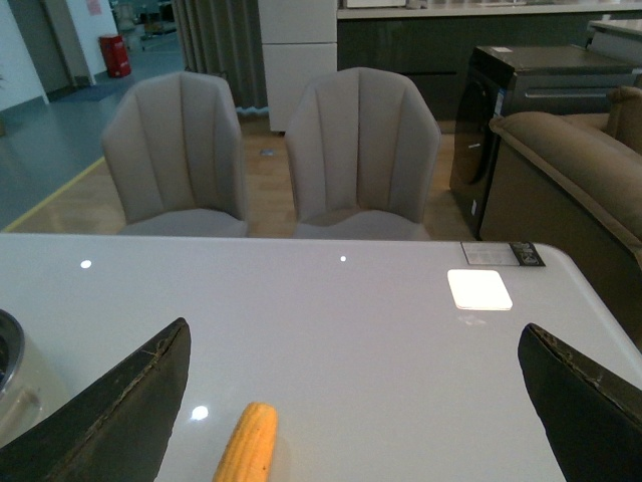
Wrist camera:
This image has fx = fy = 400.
What depth does the camera see the surface at column 20, row 418 at (m)? Tell me briefly.
0.350 m from the camera.
For this image, determine the depth of the surface at column 225, row 403. In m, please. Tell me briefly.
Approximately 0.475 m.
Need depth of the surface at column 624, row 397 from the camera. In m, please. Tell me briefly.
I'd estimate 0.073 m.
What is the depth value of the surface at column 24, row 383 (m)? Tell me briefly.
That's 0.361 m.
Report the depth value at the surface at column 559, row 282. In m, please. Tell me briefly.
Estimated at 0.671 m.
Measure the surface at column 624, row 397 to the surface at column 387, row 324, straight line. In m, please. Tell me briefly.
About 0.532 m apart.
